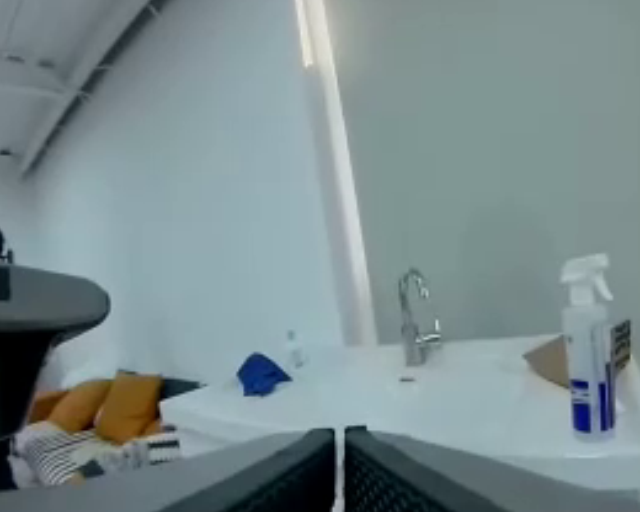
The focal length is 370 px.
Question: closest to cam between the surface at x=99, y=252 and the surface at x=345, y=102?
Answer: surface at x=345, y=102

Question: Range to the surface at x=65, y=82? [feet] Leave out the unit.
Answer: 7.7

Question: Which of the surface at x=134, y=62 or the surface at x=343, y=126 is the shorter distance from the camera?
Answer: surface at x=343, y=126

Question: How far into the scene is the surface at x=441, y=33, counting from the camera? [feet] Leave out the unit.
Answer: 3.5

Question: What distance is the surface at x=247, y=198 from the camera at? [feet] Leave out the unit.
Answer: 4.4

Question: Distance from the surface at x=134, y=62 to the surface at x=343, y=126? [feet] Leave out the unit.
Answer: 4.9

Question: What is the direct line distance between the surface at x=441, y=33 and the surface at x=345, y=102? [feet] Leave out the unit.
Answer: 1.3

